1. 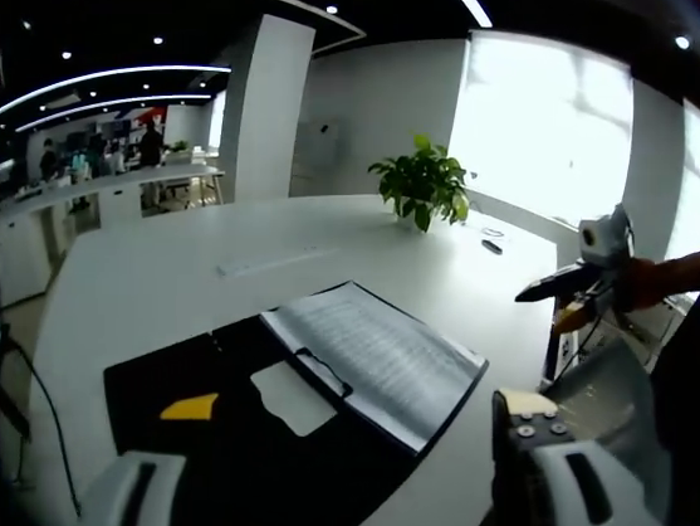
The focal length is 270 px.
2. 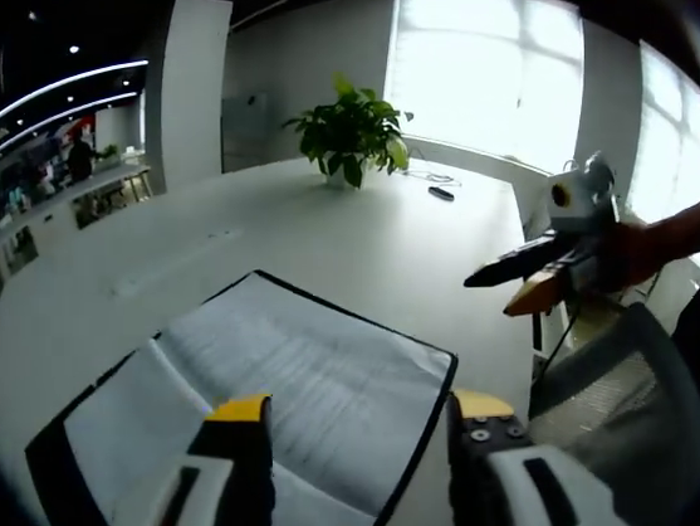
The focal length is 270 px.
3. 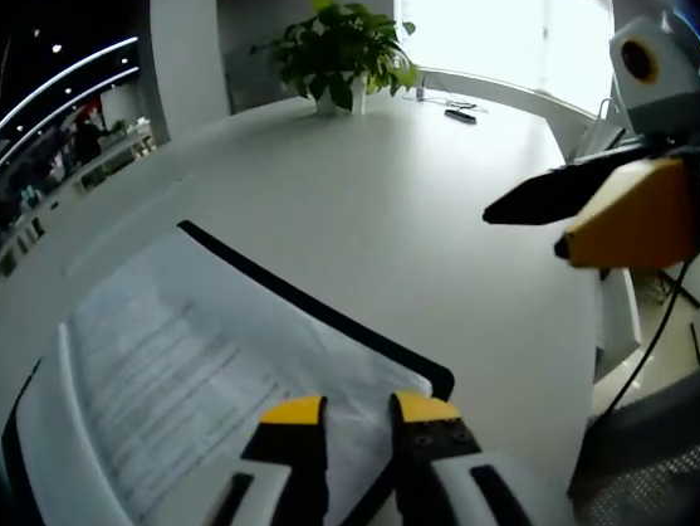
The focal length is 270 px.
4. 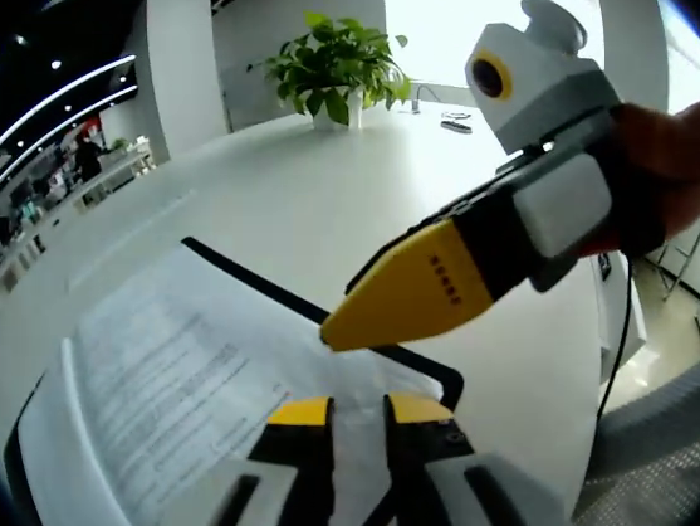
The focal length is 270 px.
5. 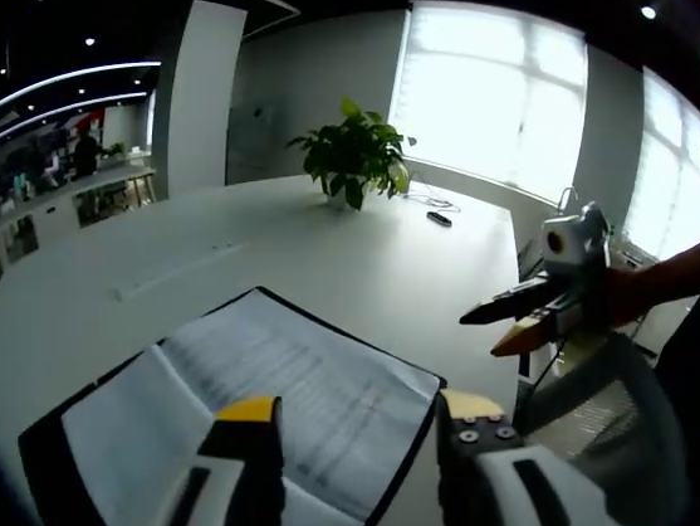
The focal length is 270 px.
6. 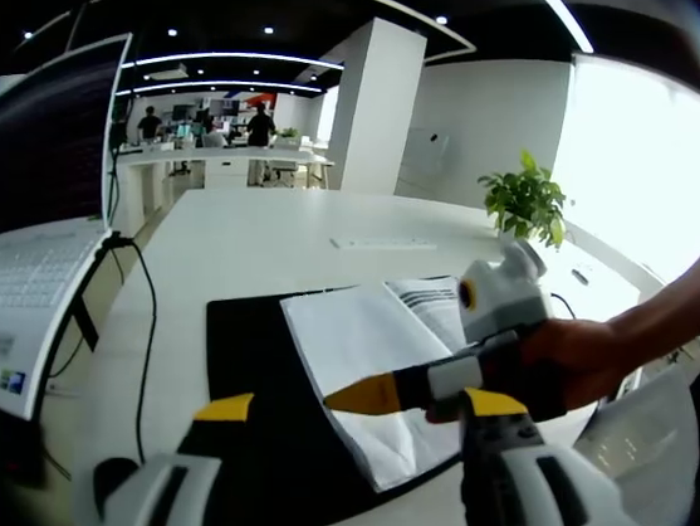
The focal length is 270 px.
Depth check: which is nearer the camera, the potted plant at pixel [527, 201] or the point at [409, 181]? The potted plant at pixel [527, 201]
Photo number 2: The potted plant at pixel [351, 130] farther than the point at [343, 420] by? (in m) 0.52 m
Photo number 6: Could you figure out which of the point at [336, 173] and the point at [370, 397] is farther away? The point at [336, 173]
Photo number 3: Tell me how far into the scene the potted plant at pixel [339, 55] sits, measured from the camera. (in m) 0.44 m
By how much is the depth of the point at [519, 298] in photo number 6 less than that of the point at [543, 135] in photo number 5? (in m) 1.44 m
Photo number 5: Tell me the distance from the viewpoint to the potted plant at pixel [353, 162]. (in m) 0.76 m
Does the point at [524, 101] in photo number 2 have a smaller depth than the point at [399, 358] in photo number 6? No
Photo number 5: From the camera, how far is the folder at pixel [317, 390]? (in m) 0.25 m
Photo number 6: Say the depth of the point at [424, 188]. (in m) 3.55 m
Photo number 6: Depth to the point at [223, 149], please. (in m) 2.56 m
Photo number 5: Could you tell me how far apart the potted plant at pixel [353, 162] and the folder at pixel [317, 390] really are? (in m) 0.67 m
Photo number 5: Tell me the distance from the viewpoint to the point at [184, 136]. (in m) 2.04 m
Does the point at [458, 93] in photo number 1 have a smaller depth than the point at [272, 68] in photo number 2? Yes
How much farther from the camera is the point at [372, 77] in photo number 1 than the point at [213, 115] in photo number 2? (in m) 0.48 m
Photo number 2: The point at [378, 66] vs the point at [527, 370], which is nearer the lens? The point at [527, 370]
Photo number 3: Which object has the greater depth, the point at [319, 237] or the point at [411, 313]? The point at [319, 237]
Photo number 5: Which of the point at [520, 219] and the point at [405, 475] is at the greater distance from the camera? The point at [520, 219]
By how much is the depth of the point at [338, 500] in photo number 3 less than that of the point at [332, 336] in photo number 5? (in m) 0.25 m
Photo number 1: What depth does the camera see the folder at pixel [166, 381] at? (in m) 0.25 m
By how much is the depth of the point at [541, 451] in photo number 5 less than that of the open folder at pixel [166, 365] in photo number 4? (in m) 0.09 m
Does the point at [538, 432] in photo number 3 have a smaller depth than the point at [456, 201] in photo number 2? Yes
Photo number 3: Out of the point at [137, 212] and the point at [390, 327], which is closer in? The point at [390, 327]
